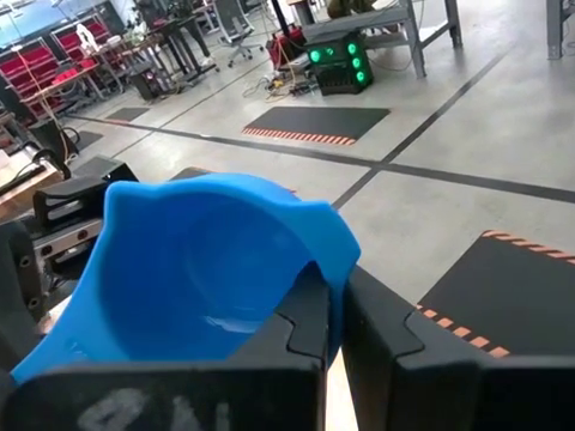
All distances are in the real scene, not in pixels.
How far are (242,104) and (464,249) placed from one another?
3.409m

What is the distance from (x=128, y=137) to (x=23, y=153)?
9.073 ft

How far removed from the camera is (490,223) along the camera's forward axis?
5.307 feet

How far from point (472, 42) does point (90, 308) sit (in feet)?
12.842

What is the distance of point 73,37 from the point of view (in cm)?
558.8

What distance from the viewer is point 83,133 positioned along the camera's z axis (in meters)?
5.816

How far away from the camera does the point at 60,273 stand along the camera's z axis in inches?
8.40

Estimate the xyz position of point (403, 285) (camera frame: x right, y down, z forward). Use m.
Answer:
(0.463, 0.280, 1.532)

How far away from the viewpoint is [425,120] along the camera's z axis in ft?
8.391

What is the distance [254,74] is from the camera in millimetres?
5179

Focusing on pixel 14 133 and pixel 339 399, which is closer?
pixel 339 399

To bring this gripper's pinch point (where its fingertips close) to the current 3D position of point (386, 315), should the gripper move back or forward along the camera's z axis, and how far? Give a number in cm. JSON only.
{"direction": "back", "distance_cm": 3.5}

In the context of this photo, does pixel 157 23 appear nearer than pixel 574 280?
No

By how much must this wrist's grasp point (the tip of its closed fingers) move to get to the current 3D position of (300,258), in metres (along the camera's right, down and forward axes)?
(-0.010, -0.005, 0.011)

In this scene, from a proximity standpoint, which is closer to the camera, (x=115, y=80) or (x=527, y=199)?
(x=527, y=199)

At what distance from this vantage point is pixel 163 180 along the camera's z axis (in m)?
3.446

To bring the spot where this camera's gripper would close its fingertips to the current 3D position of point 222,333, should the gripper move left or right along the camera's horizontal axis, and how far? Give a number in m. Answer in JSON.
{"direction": "left", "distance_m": 0.035}

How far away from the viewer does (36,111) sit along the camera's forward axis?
18.813 ft

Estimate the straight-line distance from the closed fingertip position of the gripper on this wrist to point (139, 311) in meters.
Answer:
0.060

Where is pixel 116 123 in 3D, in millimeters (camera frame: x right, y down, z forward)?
(-2459, -1323, 5647)

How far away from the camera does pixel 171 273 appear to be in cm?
12.4

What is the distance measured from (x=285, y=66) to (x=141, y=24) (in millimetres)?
2770

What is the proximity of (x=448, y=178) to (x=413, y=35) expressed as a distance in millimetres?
1652

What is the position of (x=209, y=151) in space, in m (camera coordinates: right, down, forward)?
(-0.721, -0.592, 3.604)

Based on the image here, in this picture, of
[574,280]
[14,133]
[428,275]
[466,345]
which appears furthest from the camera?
[14,133]

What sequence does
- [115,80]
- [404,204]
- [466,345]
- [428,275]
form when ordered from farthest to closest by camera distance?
[115,80] → [404,204] → [428,275] → [466,345]

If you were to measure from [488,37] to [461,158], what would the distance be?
1.856 metres
